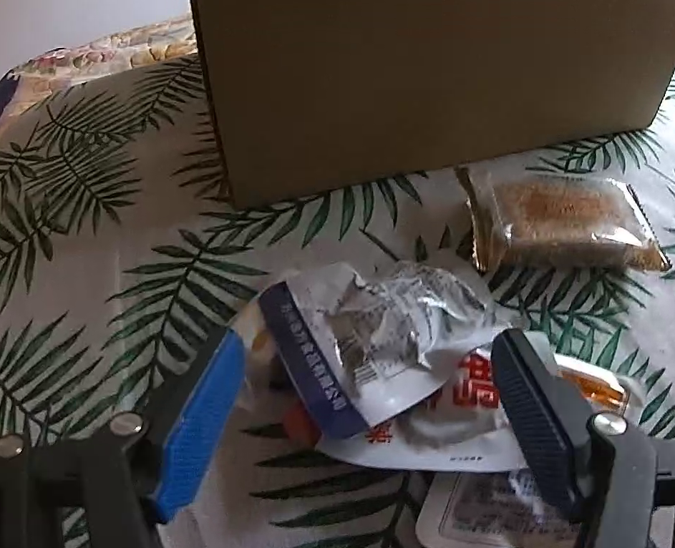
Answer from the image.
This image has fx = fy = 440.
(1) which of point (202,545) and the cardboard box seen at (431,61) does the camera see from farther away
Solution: It would be the cardboard box seen at (431,61).
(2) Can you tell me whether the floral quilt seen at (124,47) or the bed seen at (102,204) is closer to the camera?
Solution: The bed is nearer the lens.
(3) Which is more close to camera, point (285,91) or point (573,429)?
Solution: I'd say point (573,429).
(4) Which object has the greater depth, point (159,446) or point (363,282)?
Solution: point (363,282)
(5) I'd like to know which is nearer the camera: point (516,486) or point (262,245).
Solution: point (516,486)
